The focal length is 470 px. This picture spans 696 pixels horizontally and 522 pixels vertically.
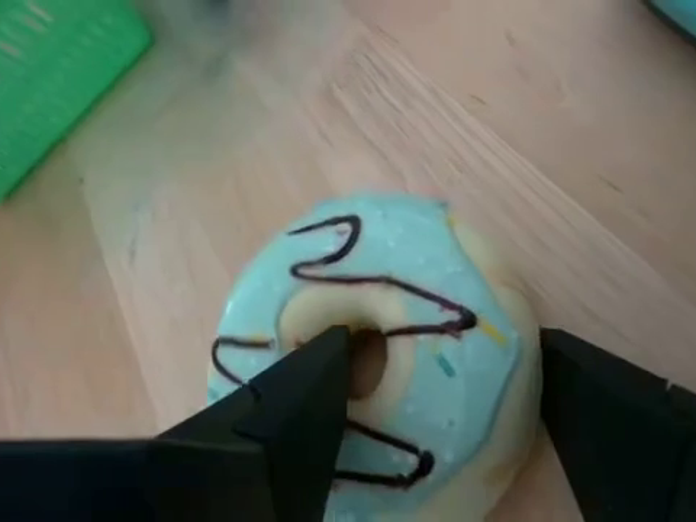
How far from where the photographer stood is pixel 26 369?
192 millimetres

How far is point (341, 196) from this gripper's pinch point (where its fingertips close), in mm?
53

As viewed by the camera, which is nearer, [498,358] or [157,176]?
[498,358]

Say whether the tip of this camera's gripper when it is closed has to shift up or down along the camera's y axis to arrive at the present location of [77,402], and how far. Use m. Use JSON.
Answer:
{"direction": "down", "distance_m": 0.030}

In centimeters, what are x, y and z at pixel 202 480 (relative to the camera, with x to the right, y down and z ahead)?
(-1.3, 2.0, 4.4)

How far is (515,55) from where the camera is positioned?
4.68 inches

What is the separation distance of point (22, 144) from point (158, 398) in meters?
0.142

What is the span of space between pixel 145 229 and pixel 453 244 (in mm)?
126

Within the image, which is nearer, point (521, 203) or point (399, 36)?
point (521, 203)

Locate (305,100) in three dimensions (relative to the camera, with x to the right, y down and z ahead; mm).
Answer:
(-13, -52, 154)

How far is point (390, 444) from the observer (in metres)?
0.089

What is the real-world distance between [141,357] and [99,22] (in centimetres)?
13.8

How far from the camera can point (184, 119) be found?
18.4 cm

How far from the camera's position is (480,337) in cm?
8.6

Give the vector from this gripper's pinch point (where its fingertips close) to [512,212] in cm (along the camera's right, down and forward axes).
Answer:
(1.8, -3.0, 0.1)

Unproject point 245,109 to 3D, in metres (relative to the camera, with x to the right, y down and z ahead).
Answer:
(-0.035, -0.053, 0.168)

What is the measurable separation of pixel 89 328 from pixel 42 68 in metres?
0.108

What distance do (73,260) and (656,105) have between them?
20.6 centimetres

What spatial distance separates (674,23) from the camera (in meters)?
0.099

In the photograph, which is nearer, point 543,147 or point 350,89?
point 543,147

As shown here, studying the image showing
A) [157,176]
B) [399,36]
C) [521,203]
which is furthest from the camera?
[157,176]

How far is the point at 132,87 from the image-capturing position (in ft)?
0.687

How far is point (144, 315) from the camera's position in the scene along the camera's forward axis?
166mm

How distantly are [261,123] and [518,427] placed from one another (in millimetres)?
125

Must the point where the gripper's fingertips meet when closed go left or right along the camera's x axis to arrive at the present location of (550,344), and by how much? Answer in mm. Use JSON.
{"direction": "right", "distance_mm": 20}

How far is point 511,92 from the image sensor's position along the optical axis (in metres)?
0.117

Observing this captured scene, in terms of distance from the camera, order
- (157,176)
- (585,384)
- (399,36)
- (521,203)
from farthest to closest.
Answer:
(157,176), (399,36), (521,203), (585,384)
